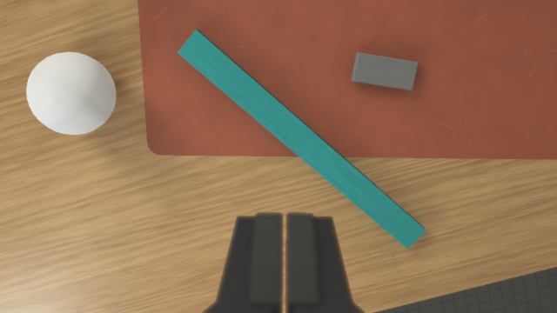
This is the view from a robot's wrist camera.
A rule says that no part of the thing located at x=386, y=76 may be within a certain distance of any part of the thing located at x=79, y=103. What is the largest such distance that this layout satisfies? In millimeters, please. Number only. 199
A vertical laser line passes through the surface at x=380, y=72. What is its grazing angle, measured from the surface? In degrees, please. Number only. 90
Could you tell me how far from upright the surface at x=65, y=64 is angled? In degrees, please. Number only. 38
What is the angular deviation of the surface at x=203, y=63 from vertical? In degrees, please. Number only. 90
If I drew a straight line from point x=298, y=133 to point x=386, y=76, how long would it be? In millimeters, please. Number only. 90
